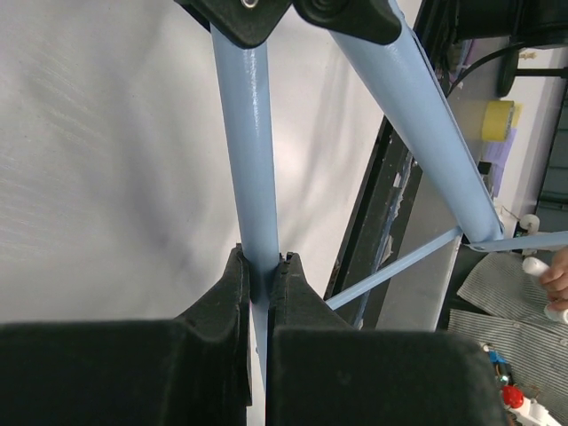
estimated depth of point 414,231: 48 centimetres.
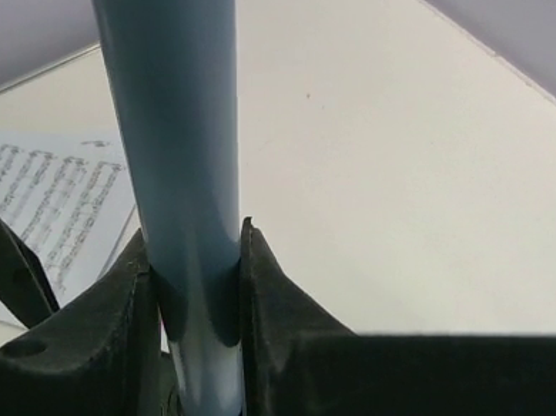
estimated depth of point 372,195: 55 centimetres.
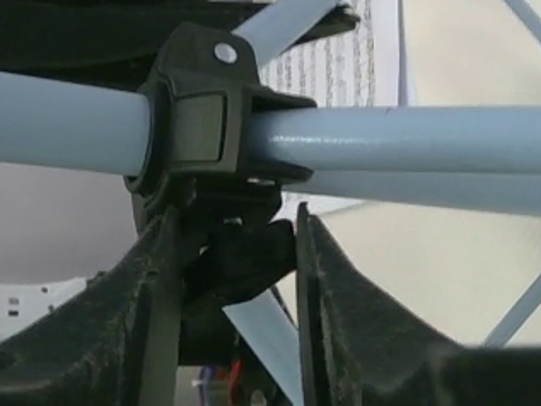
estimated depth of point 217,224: 15 centimetres.
